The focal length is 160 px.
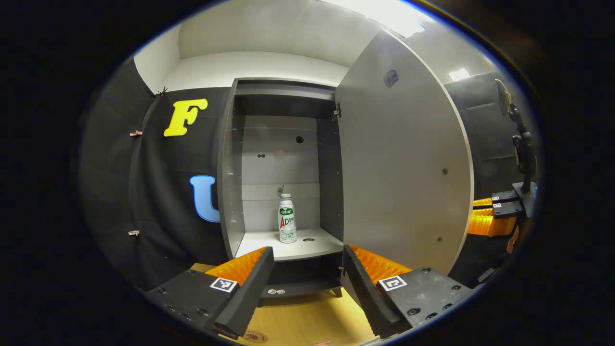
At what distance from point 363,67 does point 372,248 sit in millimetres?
513

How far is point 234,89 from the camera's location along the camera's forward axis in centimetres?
38.5

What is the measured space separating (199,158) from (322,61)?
1.85 meters

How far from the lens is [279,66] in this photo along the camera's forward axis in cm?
114.6

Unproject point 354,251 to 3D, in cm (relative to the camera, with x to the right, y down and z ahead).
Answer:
(4.7, 8.4, 12.8)

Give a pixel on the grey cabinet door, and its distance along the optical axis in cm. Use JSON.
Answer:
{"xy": [399, 159], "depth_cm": 24.1}

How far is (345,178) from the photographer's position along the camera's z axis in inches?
17.36

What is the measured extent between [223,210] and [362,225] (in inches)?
14.08

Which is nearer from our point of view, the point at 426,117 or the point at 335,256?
the point at 426,117

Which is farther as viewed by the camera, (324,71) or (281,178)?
(324,71)

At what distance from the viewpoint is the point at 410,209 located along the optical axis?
21.2 centimetres

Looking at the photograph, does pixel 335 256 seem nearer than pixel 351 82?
No

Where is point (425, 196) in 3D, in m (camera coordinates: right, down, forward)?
(0.185, 0.037, 0.184)

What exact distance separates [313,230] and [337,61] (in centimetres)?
227.9

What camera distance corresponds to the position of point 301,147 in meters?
0.72

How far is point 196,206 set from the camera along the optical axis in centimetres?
70.0

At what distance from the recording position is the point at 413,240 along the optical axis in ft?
0.64

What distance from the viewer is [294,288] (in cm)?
42.7

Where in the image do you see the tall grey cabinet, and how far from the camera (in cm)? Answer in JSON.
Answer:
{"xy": [229, 192], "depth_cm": 41.9}
